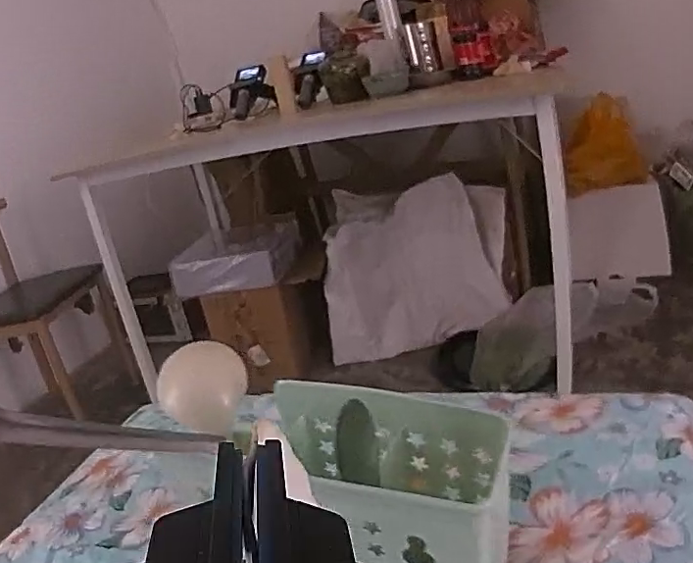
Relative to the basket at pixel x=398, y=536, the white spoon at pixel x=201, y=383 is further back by 0.10 m.
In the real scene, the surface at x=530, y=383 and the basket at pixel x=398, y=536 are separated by 1.22 m, point to point.
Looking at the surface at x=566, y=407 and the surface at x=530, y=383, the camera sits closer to the surface at x=566, y=407.
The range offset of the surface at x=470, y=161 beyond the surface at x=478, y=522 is 1.81 m.
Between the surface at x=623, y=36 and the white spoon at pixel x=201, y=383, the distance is 2.20 m.
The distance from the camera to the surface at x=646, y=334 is 1.56 m.
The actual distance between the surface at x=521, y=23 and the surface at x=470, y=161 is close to 0.51 m.
